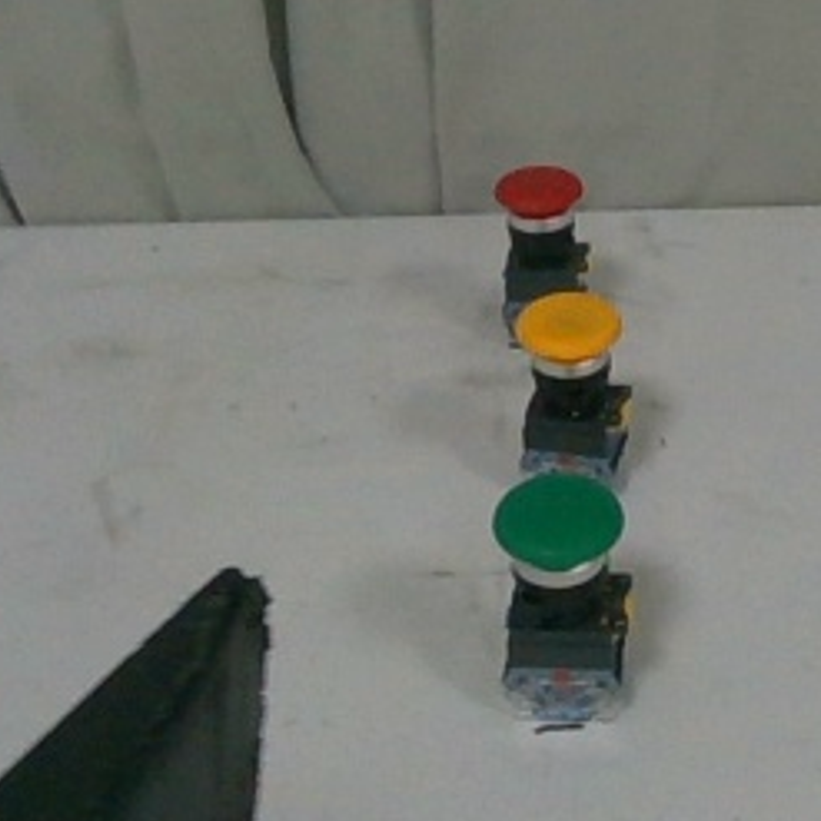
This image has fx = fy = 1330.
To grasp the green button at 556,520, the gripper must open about 0.038 m.
